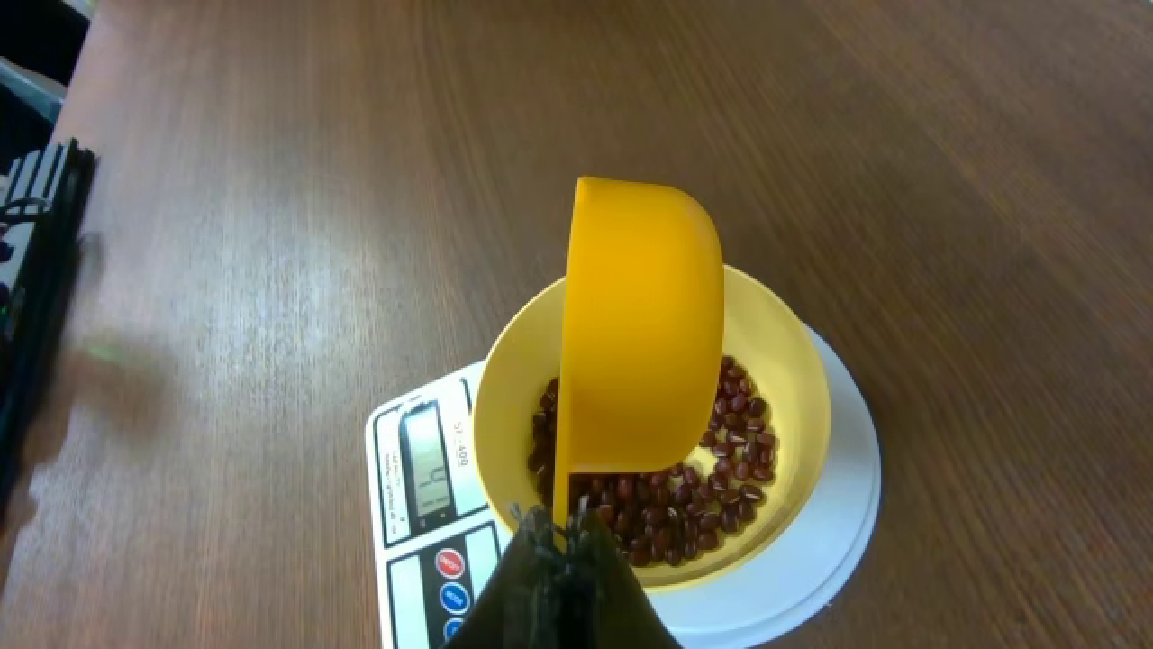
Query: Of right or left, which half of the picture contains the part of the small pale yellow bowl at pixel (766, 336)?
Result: right
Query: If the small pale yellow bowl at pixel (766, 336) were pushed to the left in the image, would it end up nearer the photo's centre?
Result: yes
